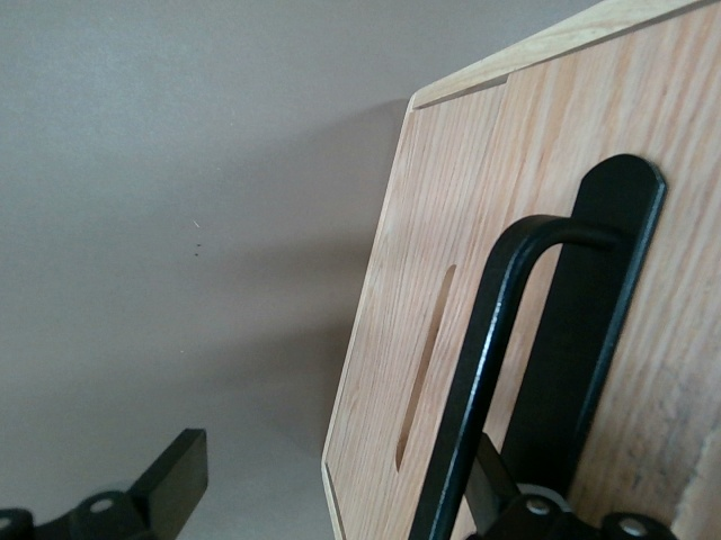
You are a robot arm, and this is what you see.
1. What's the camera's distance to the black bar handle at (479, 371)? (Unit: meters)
Roughly 0.114 m.
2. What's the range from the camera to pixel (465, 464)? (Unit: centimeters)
Roughly 11.8 cm from the viewpoint.
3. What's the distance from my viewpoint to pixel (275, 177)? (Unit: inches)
That's 13.4 in.
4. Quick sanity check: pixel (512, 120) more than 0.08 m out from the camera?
Yep
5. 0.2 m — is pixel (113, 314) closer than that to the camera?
Nope
